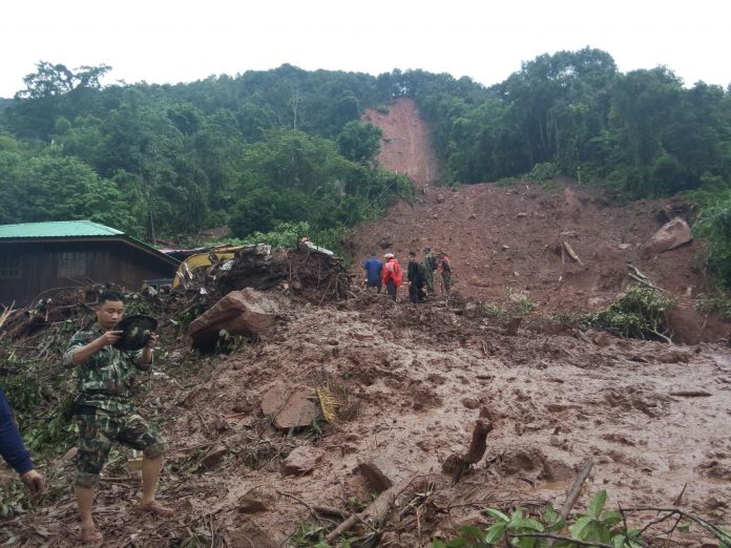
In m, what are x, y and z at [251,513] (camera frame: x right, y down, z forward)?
(-0.69, 1.45, 3.48)

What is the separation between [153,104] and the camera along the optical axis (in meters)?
34.4

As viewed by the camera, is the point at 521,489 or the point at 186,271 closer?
the point at 521,489

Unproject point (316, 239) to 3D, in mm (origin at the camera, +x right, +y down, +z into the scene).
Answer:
(-1926, -1346, 22641)

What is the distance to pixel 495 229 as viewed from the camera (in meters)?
25.5

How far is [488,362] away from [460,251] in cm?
1715

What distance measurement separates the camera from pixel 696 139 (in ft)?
74.8

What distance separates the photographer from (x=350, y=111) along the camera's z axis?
4978cm

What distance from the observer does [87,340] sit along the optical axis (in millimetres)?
3299

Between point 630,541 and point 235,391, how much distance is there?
436 cm

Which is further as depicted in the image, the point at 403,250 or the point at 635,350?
the point at 403,250

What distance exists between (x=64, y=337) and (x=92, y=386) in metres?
6.57

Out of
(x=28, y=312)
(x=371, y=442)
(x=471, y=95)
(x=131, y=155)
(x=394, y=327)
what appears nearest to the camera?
(x=371, y=442)

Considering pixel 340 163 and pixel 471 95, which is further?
pixel 471 95

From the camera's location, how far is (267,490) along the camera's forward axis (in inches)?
147

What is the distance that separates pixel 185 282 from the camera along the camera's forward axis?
1030cm

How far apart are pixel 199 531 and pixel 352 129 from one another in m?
32.3

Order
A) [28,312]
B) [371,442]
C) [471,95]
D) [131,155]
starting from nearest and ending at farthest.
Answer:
1. [371,442]
2. [28,312]
3. [131,155]
4. [471,95]

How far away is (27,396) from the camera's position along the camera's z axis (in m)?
6.50

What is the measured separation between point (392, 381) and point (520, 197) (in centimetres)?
2371

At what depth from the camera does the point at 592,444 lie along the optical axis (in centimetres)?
418

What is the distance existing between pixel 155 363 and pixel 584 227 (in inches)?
822

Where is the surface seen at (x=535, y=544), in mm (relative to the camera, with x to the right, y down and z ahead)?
(676, 1078, 2289)
